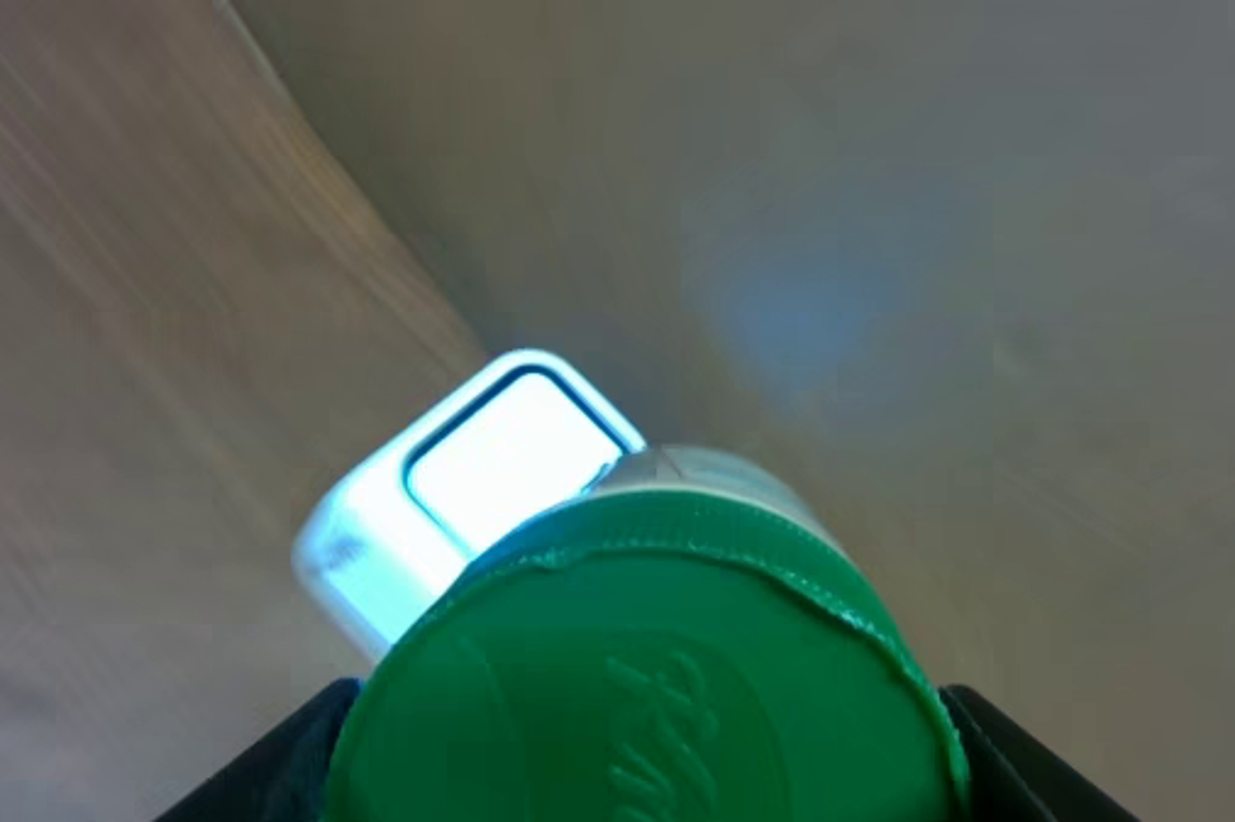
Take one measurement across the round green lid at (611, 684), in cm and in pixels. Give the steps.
True span: about 5.1 cm
Edge pixels: (369, 684), (926, 684)
Span in the image = 926 - 369 = 557 px
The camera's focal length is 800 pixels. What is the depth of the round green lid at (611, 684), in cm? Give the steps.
Distance from the camera = focal length * true span / span in the image = 800 * 5.1 / 557 = 7.3 cm
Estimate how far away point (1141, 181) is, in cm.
24.5
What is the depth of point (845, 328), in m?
0.33
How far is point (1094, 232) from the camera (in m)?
0.26
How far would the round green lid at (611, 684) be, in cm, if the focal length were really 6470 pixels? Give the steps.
Distance from the camera = focal length * true span / span in the image = 6470 * 5.1 / 557 = 59.2 cm
